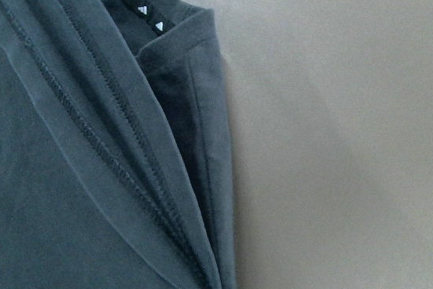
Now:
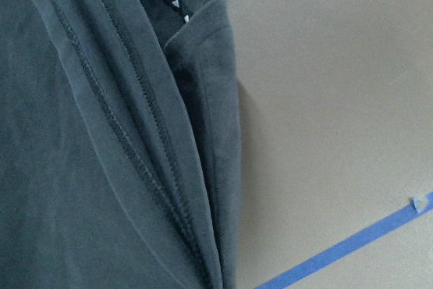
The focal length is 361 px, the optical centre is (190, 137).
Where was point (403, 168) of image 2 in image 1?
out of view
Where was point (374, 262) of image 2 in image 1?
out of view
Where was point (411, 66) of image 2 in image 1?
out of view
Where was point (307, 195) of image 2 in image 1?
out of view
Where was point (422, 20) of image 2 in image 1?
out of view
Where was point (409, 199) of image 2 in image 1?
out of view
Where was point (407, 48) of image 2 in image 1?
out of view
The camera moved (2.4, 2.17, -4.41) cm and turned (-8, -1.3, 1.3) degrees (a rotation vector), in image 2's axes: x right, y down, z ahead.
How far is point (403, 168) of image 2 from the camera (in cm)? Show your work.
Match in image 1: out of view, so can't triangulate
Estimated depth ≈ 23.8 cm
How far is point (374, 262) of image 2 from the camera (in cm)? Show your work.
Match in image 1: out of view, so can't triangulate
Estimated depth ≈ 24.6 cm
